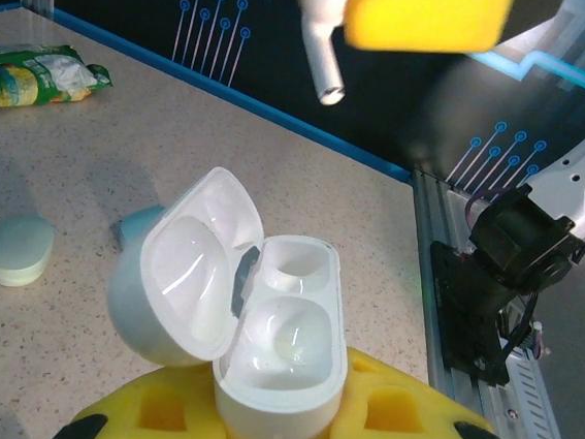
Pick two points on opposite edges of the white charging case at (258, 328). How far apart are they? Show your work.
True span ≈ 4.3 cm
Opposite edges: (160, 214), (333, 415)
Span in the image = sqrt((333 - 160)^2 + (415 - 214)^2) = 265 px
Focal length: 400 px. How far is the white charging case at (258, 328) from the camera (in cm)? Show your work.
Distance from the camera = focal length * true span / span in the image = 400 * 4.3 / 265 = 6.5 cm
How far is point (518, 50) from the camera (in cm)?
58.1
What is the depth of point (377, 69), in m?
0.642
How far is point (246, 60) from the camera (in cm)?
68.6
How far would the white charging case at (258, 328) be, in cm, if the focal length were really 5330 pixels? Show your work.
Distance from the camera = focal length * true span / span in the image = 5330 * 4.3 / 265 = 86.5 cm
